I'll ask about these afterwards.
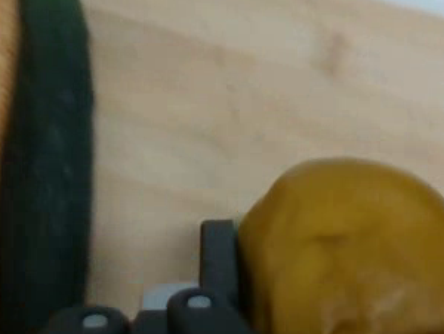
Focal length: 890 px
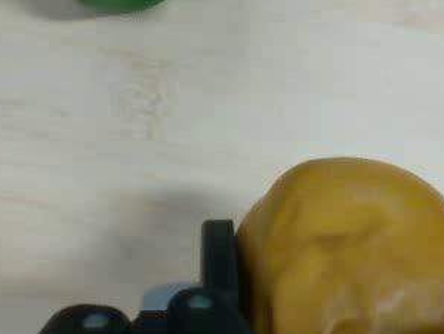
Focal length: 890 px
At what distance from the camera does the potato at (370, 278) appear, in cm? 15.5 centimeters
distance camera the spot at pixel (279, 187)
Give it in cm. 17.7 centimeters
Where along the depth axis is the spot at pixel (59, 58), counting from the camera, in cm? 24.2 centimeters
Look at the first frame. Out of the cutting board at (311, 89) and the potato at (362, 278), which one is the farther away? The cutting board
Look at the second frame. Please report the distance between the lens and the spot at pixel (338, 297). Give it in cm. 15.3 centimeters
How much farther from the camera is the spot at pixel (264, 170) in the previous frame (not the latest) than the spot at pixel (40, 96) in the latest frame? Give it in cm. 13.5 centimeters
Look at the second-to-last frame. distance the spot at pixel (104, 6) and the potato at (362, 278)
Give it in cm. 26.3 centimeters
